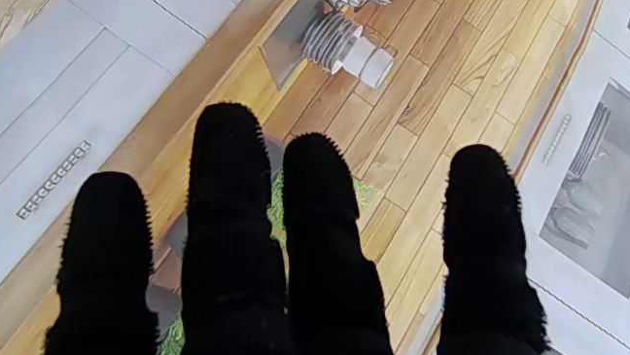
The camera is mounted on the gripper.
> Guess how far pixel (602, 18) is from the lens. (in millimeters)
approx. 625 millimeters
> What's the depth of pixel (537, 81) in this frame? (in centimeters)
approx. 58.0 centimeters
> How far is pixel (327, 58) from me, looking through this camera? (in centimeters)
approx. 52.9 centimeters
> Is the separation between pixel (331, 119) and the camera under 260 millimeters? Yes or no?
no
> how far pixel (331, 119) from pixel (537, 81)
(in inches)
approx. 9.7 inches
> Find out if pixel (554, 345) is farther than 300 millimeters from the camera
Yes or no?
yes
